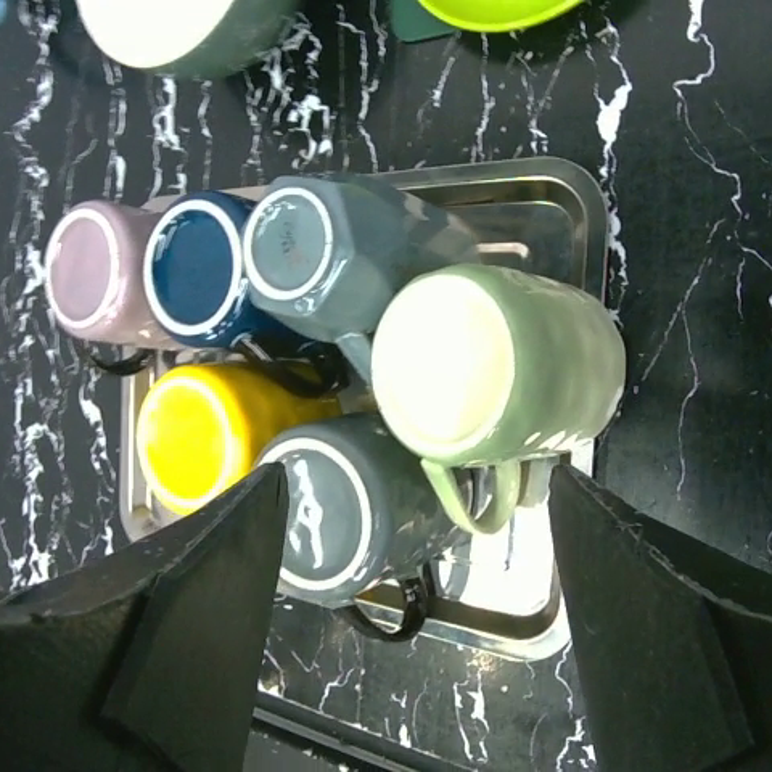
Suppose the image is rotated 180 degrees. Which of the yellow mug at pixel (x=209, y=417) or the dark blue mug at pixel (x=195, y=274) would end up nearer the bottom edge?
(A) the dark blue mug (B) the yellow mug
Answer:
A
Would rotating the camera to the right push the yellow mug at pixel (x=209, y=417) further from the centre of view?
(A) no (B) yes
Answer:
B
